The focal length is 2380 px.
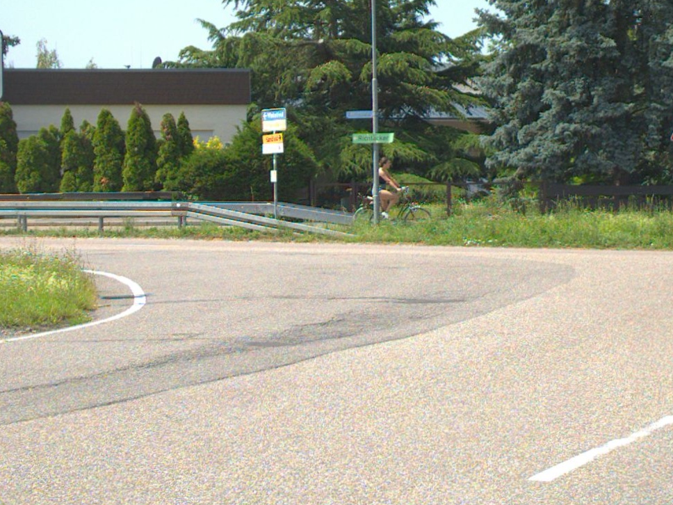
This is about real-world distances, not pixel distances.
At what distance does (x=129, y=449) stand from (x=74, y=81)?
6082 centimetres

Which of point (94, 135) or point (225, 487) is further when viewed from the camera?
point (94, 135)

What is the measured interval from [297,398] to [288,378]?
117 centimetres

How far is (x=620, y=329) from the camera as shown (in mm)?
20291

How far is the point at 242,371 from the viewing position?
54.6 feet

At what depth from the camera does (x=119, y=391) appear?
15117mm

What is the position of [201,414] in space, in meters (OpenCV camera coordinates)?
(-0.78, 0.93, 13.82)

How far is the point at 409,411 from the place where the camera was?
46.3 ft

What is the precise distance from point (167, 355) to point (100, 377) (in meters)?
1.77

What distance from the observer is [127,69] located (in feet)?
239

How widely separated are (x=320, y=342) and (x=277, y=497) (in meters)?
8.45

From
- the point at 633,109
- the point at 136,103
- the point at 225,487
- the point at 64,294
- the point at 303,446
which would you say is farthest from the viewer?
the point at 136,103

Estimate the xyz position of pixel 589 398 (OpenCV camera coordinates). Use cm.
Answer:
(158, 90, 1490)

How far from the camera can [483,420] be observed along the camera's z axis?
1364 centimetres

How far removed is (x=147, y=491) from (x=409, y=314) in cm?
1191

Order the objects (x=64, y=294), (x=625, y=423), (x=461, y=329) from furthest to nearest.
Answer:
1. (x=64, y=294)
2. (x=461, y=329)
3. (x=625, y=423)

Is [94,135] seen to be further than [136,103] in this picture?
No

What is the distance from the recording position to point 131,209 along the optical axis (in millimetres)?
52599

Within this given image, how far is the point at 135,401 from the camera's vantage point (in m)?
14.7

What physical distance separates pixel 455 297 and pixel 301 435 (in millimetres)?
12098

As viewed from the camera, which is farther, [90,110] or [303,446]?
[90,110]

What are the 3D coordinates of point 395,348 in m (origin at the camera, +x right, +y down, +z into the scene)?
(0.46, 0.74, 18.50)

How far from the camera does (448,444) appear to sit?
12.6m
